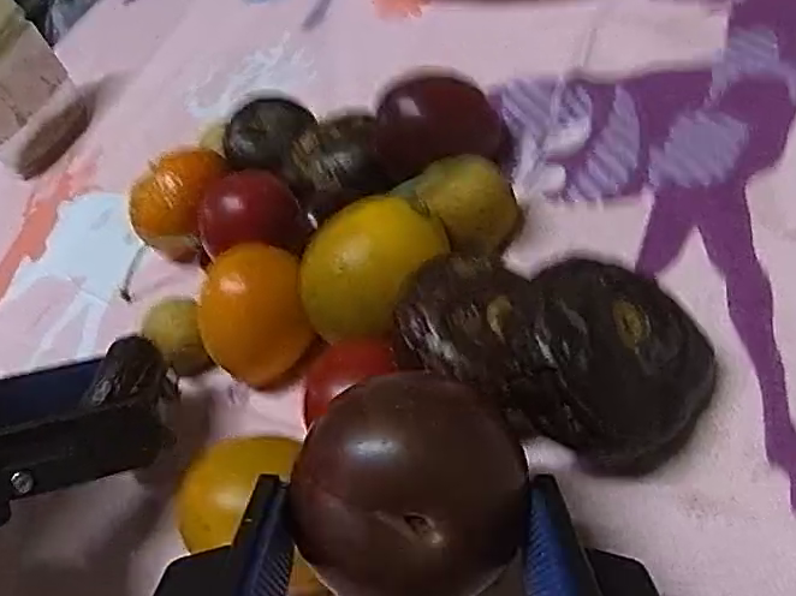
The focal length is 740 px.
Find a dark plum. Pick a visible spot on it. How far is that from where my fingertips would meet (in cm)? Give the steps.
Where the fingertips would meet: pixel (414, 513), depth ≈ 12.9 cm
Dark plum: pixel (411, 495), depth ≈ 10.6 cm
Forward = object depth − fingertip depth = 10.6 − 12.9 = -2.3 cm
Right of the fingertips ≈ -0.1 cm
Down from the fingertips ≈ -0.9 cm
Distance = √(forward² + right² + down²) = √((-2.3)² + (-0.1)² + (-0.9)²) = 2.5 cm
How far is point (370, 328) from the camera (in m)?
0.179
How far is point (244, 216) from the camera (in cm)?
21.2
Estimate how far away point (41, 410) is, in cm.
20.2
